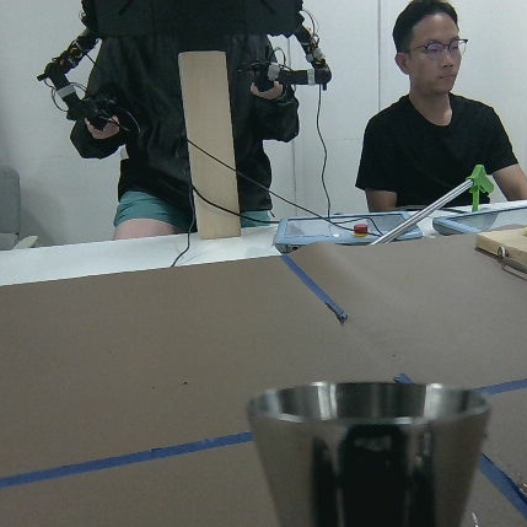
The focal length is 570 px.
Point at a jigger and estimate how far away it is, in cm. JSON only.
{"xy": [369, 463], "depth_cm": 17.4}
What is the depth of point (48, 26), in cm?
215.3
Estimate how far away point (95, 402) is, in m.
0.383
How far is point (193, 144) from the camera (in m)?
1.233
